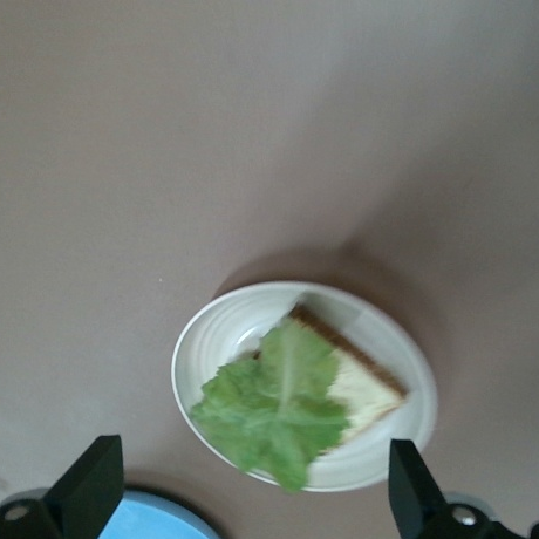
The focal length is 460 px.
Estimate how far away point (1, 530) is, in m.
0.099
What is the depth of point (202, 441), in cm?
39.1
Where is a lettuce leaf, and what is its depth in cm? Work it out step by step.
Pixel: (267, 415)
Edges: (235, 362), (329, 446)
Apparent size = sqrt((329 - 235)^2 + (446 - 362)^2) = 126 px
Physical size: about 9.1 cm
Depth = focal length * physical size / apparent size = 460 * 9.1 / 126 = 33.2 cm
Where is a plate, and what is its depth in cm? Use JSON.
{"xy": [229, 328], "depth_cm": 34.4}
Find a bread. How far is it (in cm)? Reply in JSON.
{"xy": [363, 386], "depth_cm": 33.6}
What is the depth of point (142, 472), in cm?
47.0
